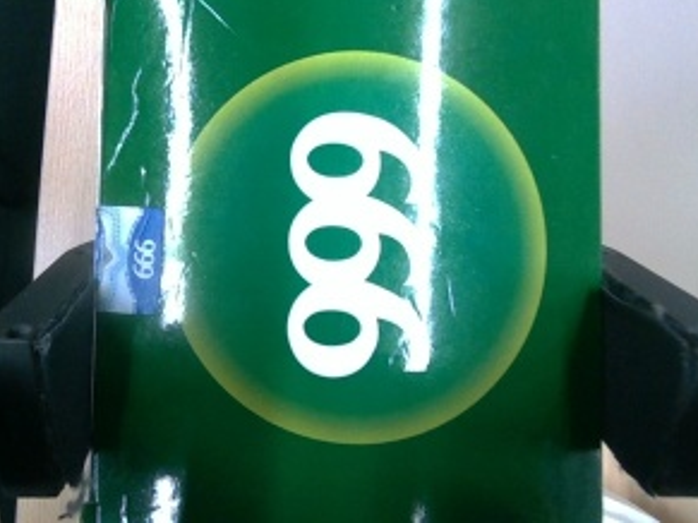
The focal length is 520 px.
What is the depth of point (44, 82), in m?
0.348
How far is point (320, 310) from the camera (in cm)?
7.6
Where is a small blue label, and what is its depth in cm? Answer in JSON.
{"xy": [133, 226], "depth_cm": 7.6}
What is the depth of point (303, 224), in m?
0.076
